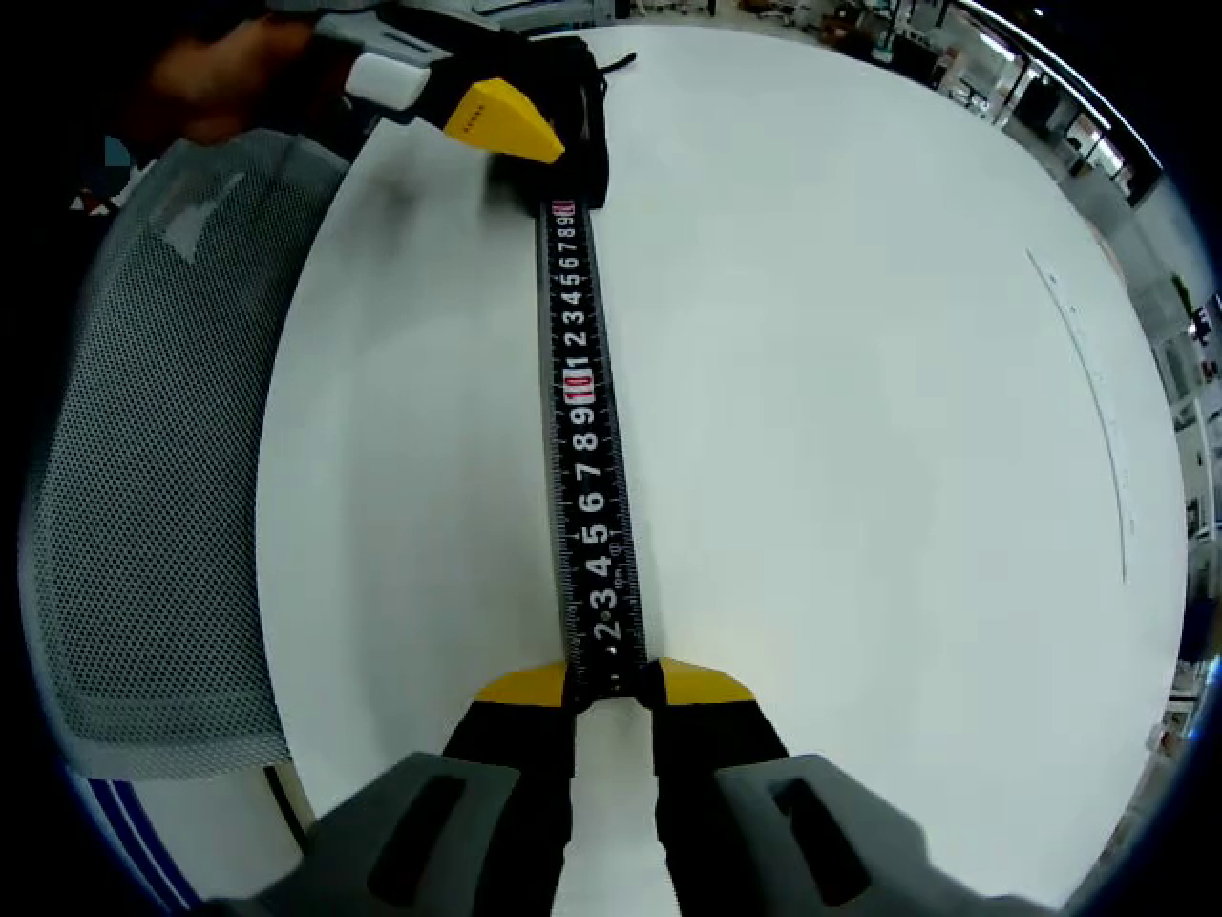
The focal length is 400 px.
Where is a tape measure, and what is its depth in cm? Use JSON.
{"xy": [592, 520], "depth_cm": 12.0}
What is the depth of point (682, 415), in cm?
14.4
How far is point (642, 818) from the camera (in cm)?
11.1
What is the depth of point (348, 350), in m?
0.158
